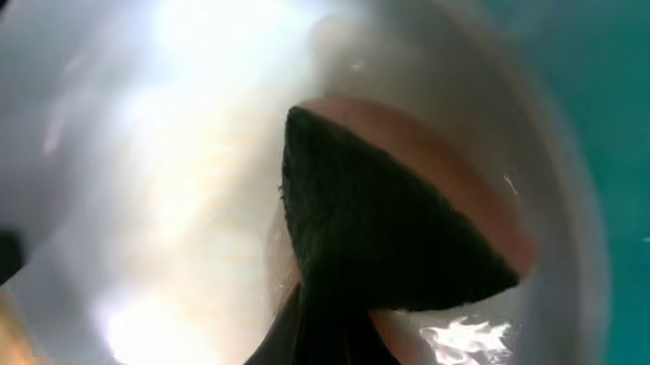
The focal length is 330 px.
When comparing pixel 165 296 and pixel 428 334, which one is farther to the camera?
pixel 165 296

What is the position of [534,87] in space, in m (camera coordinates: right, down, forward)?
(0.052, -0.023, 0.079)

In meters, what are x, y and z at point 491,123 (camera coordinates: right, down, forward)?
(0.045, -0.015, 0.087)

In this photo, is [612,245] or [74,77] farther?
[74,77]

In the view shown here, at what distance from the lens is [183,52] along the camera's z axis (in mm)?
100

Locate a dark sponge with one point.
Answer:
(376, 233)

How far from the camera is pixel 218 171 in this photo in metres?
0.11

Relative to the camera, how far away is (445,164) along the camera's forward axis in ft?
0.30

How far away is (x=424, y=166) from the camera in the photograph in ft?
0.30

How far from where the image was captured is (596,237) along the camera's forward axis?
83mm

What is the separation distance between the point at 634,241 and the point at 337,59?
0.09m

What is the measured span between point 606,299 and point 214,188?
115 millimetres

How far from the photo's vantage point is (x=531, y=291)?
0.09 meters

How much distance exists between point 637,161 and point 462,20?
52 mm

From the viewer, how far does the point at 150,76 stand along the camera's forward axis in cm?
10.6

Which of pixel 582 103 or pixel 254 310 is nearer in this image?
pixel 582 103

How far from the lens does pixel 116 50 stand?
107 mm
